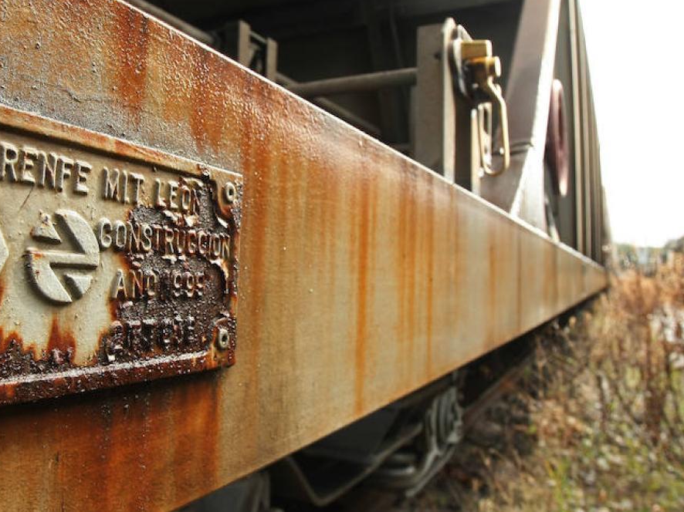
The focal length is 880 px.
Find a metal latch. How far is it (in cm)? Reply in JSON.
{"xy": [482, 98], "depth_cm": 182.6}
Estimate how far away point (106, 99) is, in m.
0.88
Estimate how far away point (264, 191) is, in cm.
102.4
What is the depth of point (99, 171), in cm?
86.1
